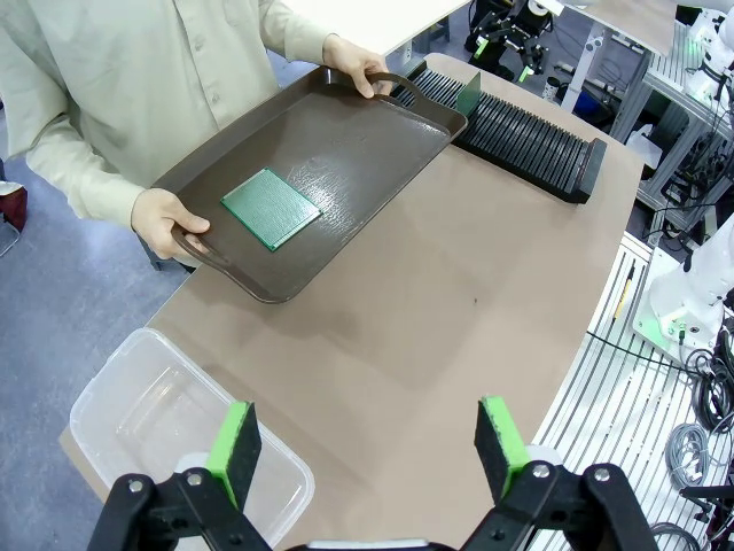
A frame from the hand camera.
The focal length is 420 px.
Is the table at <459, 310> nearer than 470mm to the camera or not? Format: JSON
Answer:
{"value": false}
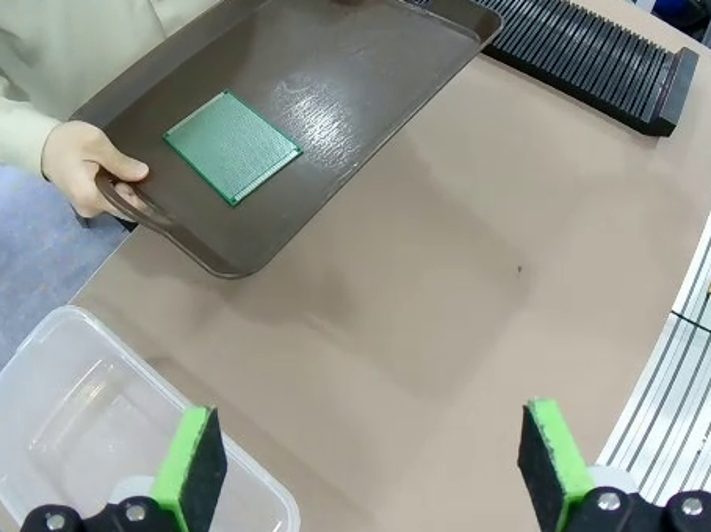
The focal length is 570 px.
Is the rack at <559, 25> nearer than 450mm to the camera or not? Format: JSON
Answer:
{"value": false}
